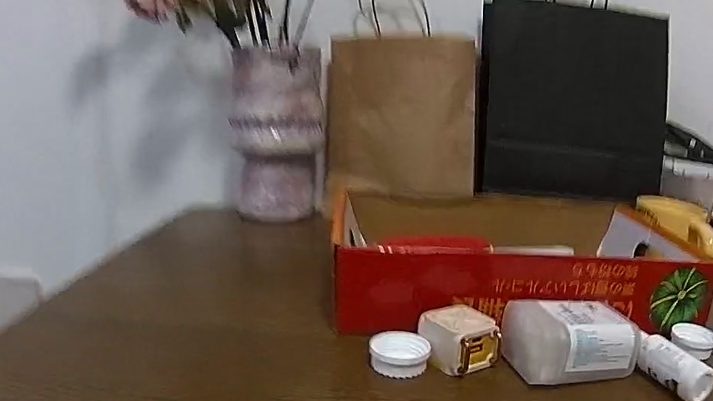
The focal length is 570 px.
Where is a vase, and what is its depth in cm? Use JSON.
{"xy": [274, 84], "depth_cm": 70.3}
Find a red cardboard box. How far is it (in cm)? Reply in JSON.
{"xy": [406, 259], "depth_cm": 41.5}
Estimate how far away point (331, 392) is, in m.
0.355
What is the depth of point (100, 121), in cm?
87.3
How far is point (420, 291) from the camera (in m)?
0.424
